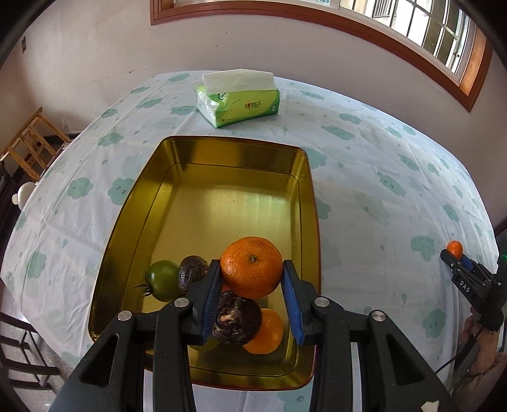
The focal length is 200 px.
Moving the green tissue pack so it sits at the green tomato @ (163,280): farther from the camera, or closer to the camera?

closer

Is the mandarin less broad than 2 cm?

No

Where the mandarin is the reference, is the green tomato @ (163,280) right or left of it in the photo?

left

